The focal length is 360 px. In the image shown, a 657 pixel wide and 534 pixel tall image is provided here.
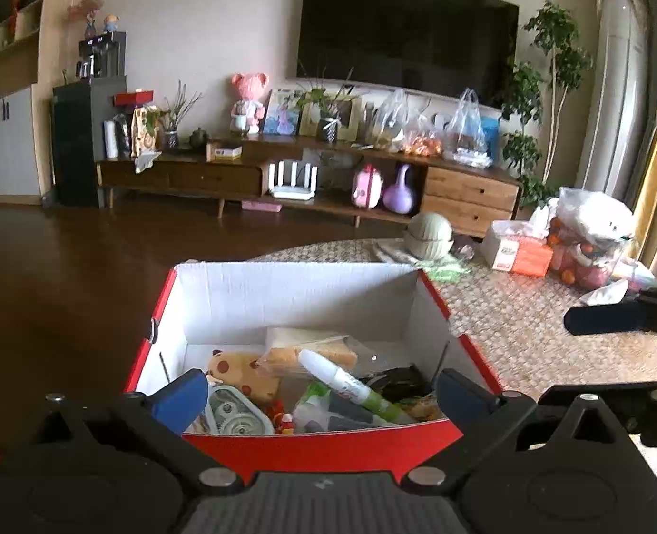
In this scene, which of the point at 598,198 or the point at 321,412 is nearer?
the point at 321,412

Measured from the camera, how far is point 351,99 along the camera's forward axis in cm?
189.1

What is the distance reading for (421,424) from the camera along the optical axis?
0.690 feet

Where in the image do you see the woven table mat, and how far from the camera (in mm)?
(531,331), 499 mm

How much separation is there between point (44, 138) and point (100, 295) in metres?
1.738

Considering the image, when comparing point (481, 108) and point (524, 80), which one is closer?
point (524, 80)

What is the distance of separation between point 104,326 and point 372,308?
121.0 centimetres

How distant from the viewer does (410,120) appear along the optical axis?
1.689 m

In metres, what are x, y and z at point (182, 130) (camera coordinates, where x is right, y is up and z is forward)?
(-0.957, 0.919, 2.110)

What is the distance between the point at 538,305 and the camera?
22.45 inches

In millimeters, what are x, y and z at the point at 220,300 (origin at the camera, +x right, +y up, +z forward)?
(-121, -37, 387)

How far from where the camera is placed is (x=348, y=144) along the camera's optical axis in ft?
5.969

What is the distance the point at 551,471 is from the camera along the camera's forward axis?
48mm

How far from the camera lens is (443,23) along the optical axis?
153.4 cm

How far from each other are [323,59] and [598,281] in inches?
69.24

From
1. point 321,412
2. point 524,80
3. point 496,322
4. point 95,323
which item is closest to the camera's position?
point 321,412

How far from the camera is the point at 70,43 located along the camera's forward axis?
1762 millimetres

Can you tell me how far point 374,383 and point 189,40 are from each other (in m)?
2.372
